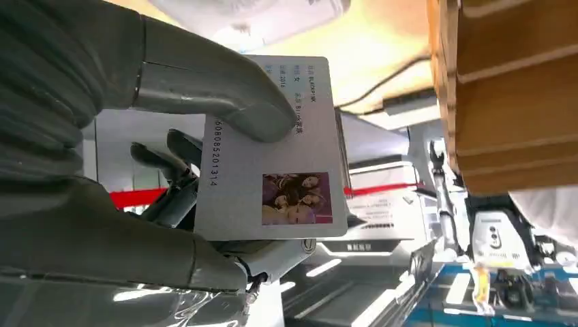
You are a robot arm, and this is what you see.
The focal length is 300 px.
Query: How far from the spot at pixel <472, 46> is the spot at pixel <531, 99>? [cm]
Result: Around 7.4 centimetres.
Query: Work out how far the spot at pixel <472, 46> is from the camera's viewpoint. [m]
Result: The spot at pixel <472, 46> sits about 0.148 metres away.
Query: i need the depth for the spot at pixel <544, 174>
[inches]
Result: About 8.6 inches.
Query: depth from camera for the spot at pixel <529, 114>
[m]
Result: Somewhere near 0.184 metres.
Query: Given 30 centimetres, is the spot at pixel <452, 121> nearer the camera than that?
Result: yes
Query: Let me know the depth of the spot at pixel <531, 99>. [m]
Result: Around 0.186 metres.
